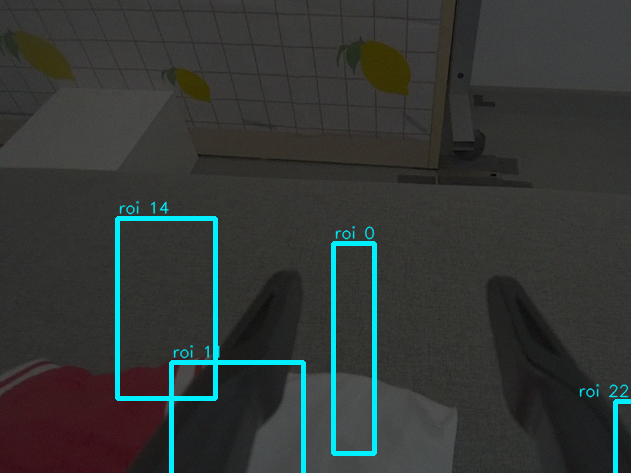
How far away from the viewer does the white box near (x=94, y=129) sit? It's roughly 80.4 centimetres from the lens.
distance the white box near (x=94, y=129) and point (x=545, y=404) I get 85.5 centimetres.
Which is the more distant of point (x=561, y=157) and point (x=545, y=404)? point (x=561, y=157)
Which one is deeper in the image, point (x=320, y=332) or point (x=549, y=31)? I think point (x=549, y=31).
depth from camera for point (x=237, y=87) It's roughly 82.5 centimetres from the lens.
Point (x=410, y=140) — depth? 83.1 centimetres or so.
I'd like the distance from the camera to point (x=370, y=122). Approximately 82.0 centimetres.
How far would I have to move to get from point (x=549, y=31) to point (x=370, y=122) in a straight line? Best guess: 37.5 centimetres.
